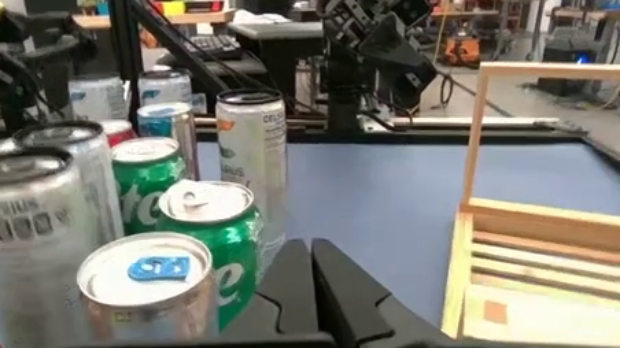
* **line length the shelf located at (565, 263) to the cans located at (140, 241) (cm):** 38.1
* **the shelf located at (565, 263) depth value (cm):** 41.6
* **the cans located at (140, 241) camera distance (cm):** 19.0
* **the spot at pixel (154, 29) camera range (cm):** 70.9
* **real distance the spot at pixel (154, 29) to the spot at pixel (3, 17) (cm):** 36.3
